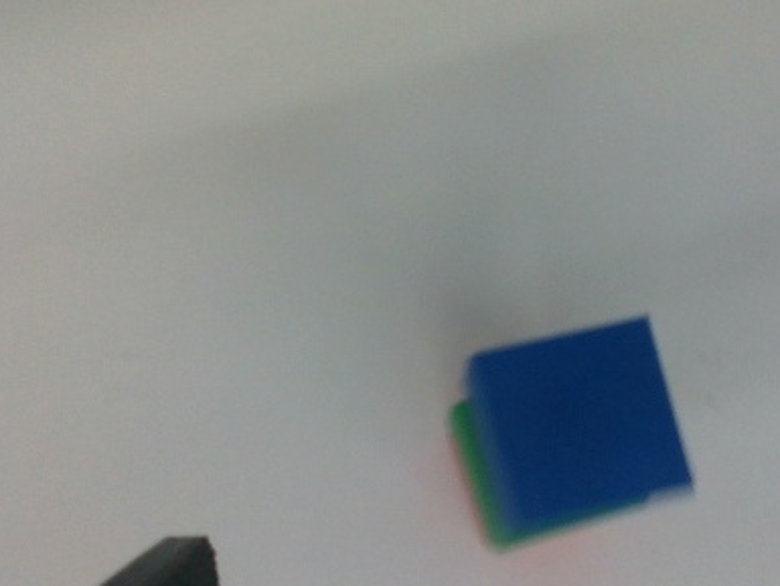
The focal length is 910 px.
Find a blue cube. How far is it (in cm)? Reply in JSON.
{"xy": [564, 416], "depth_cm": 25.5}
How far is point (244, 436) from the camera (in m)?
0.39
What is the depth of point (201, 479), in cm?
38.5
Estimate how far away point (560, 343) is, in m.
0.26
